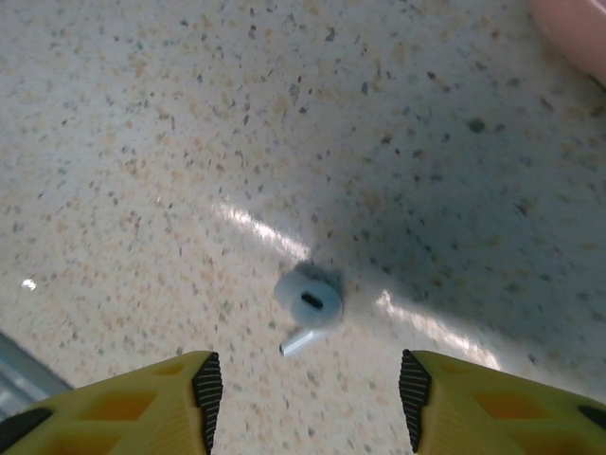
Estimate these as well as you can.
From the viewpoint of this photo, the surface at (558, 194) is 0.091 metres away.
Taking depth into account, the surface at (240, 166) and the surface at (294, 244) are 0.031 metres apart.
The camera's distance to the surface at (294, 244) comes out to 0.121 metres.
